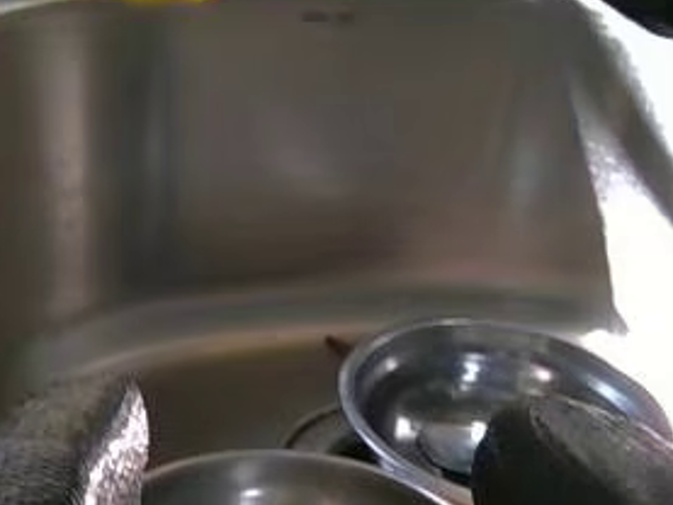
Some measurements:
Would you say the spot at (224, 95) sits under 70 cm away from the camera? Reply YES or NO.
YES

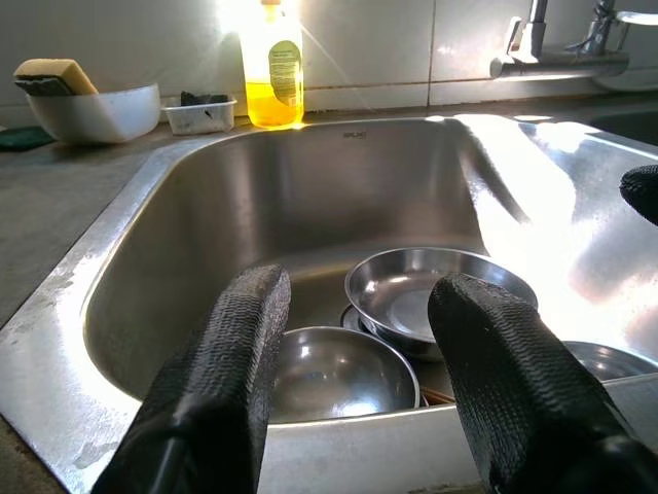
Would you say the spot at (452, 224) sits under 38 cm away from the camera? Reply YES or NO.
NO

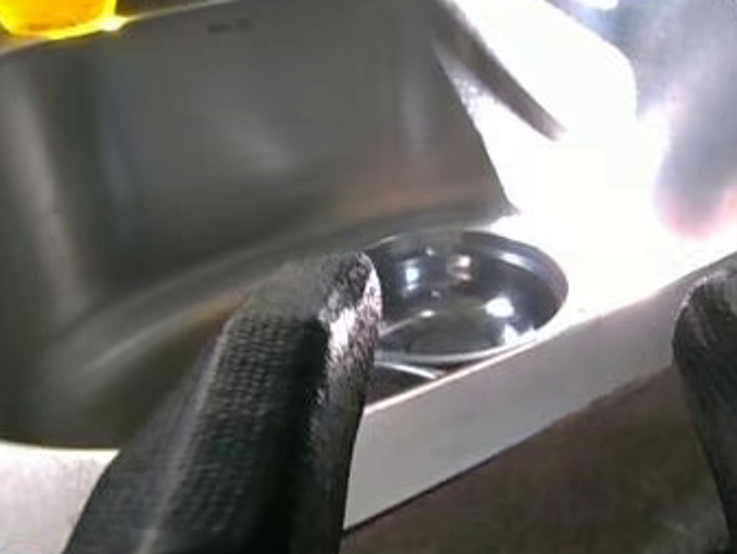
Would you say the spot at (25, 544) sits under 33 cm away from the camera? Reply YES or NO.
YES

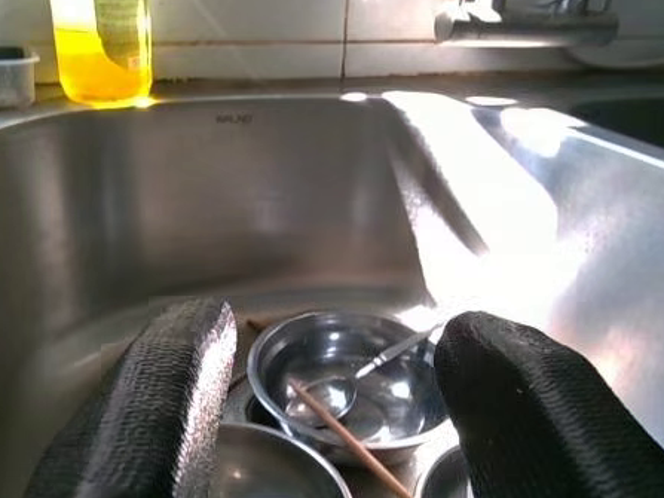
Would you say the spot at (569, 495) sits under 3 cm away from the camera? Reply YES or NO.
NO

